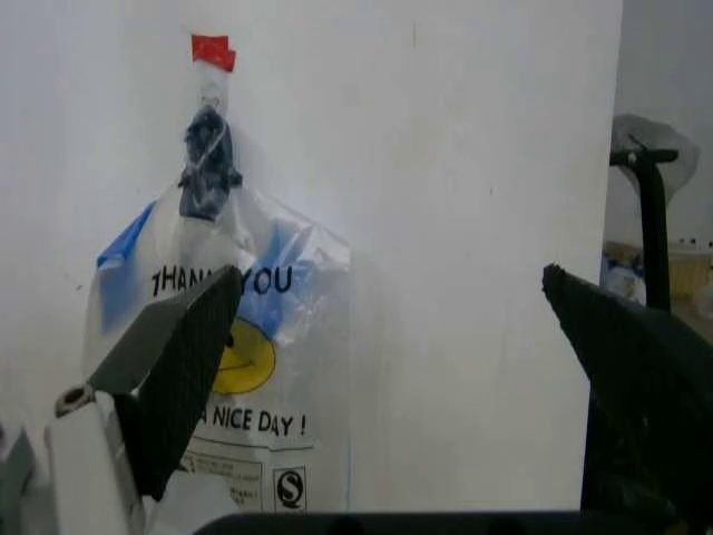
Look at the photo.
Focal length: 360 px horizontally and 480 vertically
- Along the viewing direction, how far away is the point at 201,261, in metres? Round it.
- The point at 201,261 sits about 0.46 metres away.
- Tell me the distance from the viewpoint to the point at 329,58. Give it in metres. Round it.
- The camera is 0.47 metres from the point at 329,58.
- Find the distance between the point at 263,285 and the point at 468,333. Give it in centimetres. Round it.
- approx 28 centimetres
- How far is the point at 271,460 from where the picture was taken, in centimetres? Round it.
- About 48 centimetres.
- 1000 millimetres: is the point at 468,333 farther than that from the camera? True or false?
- False.
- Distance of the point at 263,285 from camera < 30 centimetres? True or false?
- False.
